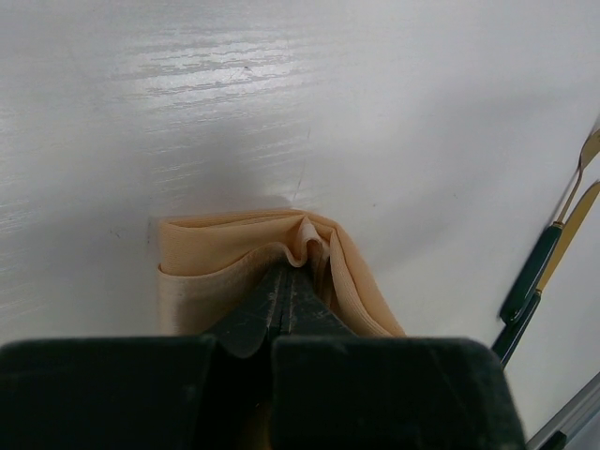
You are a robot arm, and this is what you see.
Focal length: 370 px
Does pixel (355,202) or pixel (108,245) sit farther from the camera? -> pixel (355,202)
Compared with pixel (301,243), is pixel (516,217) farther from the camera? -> yes
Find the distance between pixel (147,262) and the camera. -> 4.9 in
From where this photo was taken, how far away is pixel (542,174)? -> 10.0 in
